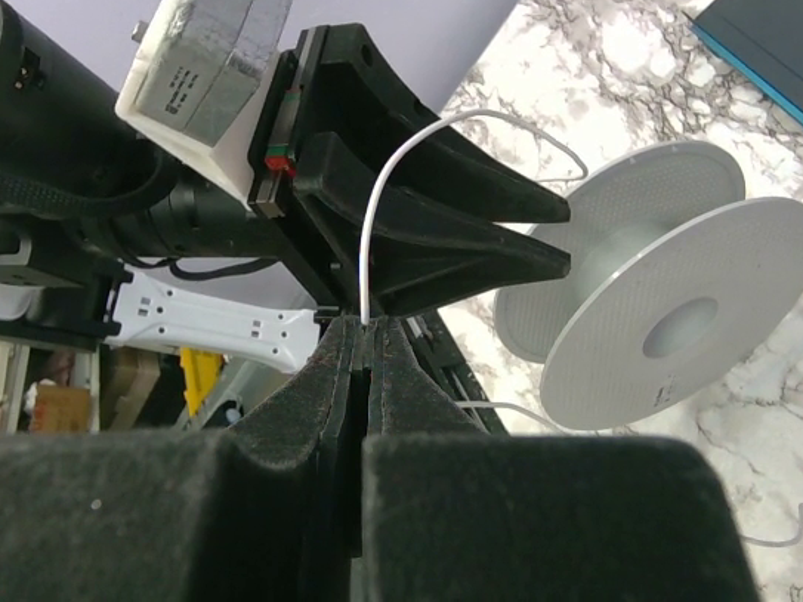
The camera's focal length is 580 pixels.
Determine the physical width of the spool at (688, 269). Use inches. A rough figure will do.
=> 6 inches
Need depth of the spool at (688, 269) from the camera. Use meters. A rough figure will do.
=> 0.32 meters
